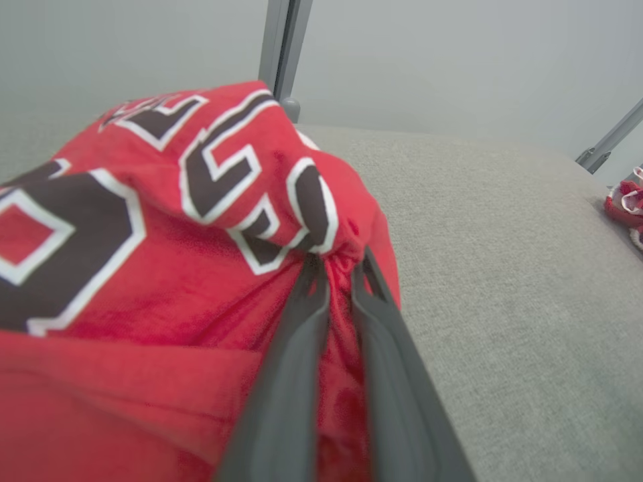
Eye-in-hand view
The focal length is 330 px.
Measured from the camera, the farther of the spot at 624,335 and the spot at 93,30 is the spot at 93,30.
The distance from the camera to the spot at 427,275 is 216 mm.
The depth of the spot at 390,110 is 665 mm.
Along the camera's viewing axis, the spot at 242,22 is 462 mm out.
Measured from the camera, the spot at 608,257 is 298 mm away.
The straight-line distance between the spot at 427,275 and the spot at 624,335 is 175 mm.
Along the camera's viewing axis, the spot at 539,21 is 584 mm out.
Taking depth into account, the spot at 93,30 and the spot at 390,110 are 501 mm apart.
